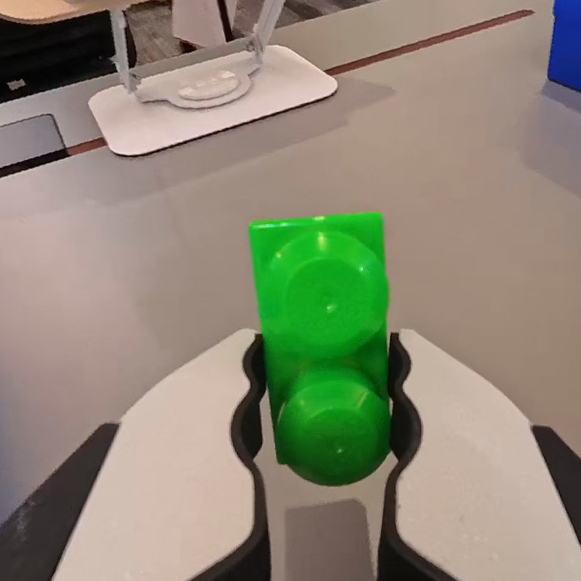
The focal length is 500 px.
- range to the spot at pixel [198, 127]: 49.3cm
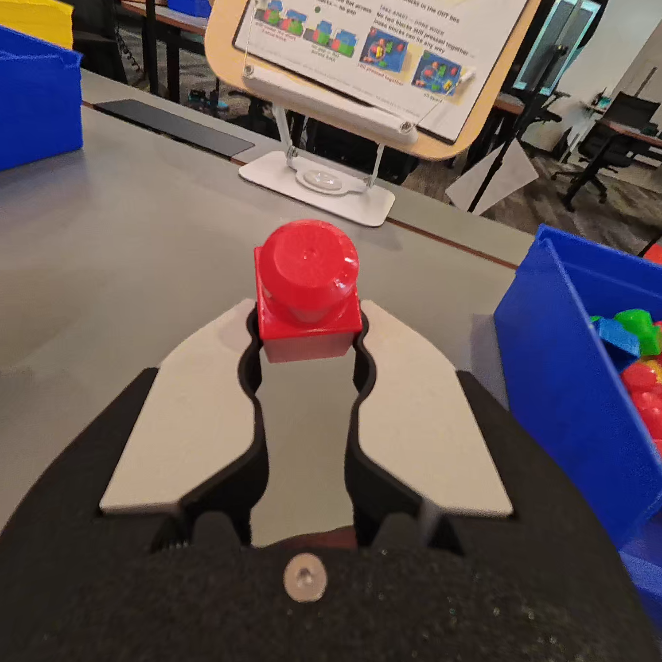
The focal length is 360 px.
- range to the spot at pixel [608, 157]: 387.5cm
